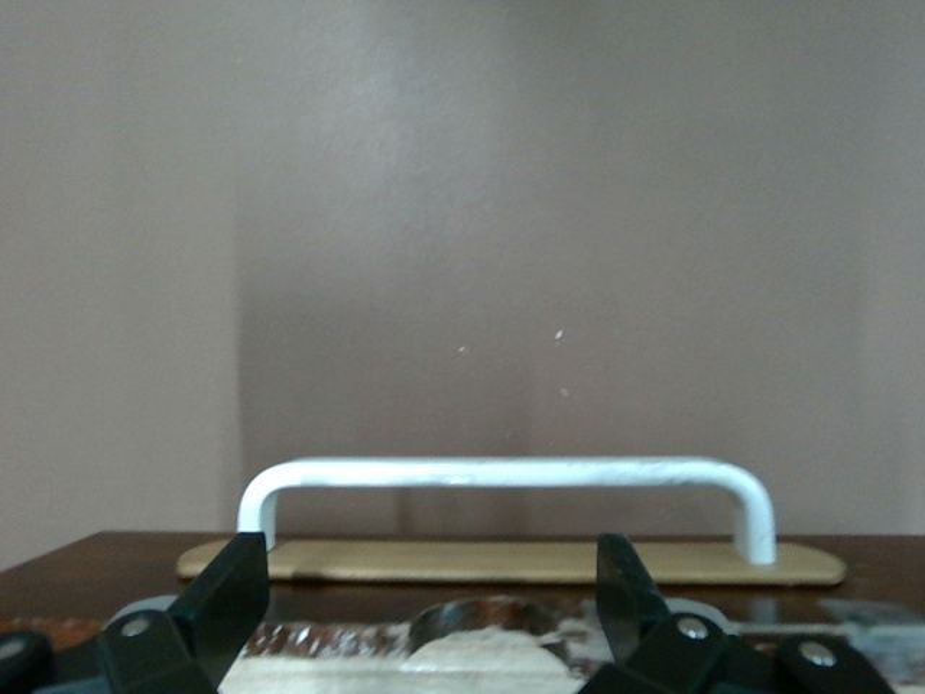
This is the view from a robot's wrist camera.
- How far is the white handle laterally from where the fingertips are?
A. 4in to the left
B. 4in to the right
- B
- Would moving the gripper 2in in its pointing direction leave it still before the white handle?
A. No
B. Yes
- A
